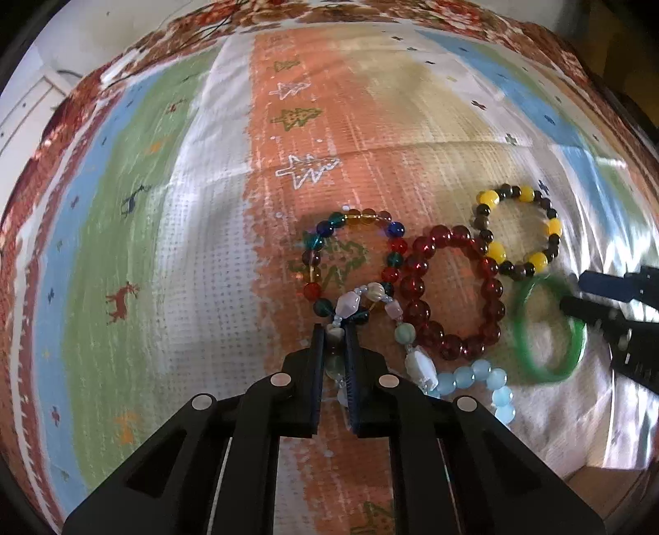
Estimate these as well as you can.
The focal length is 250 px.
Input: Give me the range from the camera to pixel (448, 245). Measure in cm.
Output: 13.6 centimeters
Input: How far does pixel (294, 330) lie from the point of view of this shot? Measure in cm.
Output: 11.9 centimeters
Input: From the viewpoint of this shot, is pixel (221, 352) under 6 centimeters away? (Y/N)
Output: N
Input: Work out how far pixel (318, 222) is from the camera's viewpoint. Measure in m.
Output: 0.142 meters
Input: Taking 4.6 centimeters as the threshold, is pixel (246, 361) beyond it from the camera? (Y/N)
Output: Y
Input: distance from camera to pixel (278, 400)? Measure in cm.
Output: 7.2 centimeters
